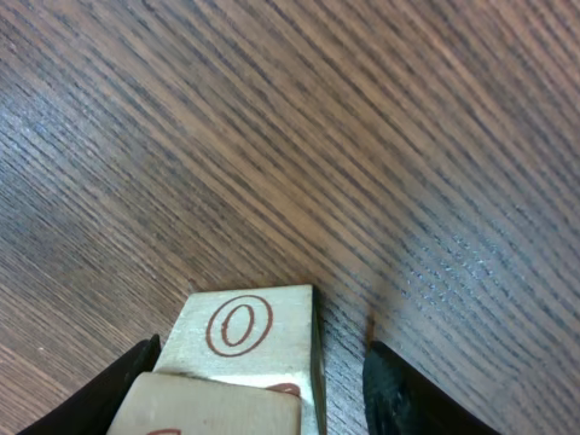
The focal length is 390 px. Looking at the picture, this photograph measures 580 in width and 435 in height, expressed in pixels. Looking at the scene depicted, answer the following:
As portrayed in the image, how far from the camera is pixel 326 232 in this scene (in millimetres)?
89

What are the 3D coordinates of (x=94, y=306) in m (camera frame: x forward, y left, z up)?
(0.102, 0.053, -0.024)

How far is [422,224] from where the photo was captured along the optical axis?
0.09m

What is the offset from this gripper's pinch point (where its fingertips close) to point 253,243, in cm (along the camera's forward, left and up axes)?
(-0.3, 0.2, 2.9)

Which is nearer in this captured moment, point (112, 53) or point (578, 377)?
point (112, 53)

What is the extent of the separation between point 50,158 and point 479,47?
3.60 inches

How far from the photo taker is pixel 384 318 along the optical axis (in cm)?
9.8

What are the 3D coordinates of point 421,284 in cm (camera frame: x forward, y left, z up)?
(9.3, -3.0, -1.6)

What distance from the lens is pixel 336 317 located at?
9.8 centimetres

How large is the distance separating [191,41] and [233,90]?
12 mm

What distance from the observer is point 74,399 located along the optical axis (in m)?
0.06

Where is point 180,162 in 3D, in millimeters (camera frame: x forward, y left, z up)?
(84, 24, 12)

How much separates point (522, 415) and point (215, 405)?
0.288ft

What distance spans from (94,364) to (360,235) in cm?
8.5

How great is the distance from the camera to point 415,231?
0.288ft

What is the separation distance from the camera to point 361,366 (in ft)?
0.34

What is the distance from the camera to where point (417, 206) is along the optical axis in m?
0.09

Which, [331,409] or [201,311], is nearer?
[201,311]

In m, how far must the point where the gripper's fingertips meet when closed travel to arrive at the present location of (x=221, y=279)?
0.02

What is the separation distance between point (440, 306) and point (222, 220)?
5.5cm

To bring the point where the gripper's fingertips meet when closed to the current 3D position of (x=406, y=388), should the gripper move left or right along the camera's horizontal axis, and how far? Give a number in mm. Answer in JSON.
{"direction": "right", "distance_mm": 28}

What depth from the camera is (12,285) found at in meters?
0.10

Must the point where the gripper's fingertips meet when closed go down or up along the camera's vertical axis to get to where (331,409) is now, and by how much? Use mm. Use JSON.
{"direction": "down", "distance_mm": 19}

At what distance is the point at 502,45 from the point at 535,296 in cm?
5.6
